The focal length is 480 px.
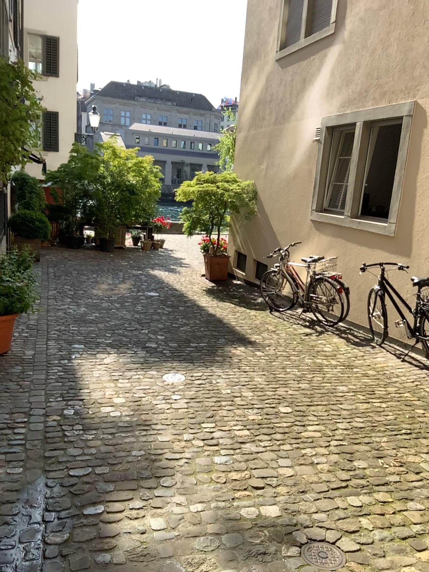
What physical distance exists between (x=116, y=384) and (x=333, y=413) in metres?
1.68

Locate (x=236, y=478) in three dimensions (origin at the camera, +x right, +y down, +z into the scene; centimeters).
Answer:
(12, 105, 258)

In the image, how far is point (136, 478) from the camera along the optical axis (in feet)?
8.21

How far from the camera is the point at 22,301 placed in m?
4.47

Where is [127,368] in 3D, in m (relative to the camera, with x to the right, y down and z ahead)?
(-0.77, 0.74, 4.17)

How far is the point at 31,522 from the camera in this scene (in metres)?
2.12

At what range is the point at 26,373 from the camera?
389cm

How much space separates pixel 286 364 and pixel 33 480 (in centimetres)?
270

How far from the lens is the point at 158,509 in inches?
89.3

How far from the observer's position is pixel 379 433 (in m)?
3.25

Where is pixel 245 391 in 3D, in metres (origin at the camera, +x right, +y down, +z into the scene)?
(0.25, 0.86, 3.85)

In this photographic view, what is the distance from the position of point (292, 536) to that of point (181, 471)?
71 cm

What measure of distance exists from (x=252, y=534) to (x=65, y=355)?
2.77 meters

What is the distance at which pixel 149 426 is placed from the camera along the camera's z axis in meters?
3.09

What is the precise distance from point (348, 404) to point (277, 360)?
1112 mm

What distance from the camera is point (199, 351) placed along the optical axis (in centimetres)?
492

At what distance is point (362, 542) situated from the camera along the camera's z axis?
213 cm

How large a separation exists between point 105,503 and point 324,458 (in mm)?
1312
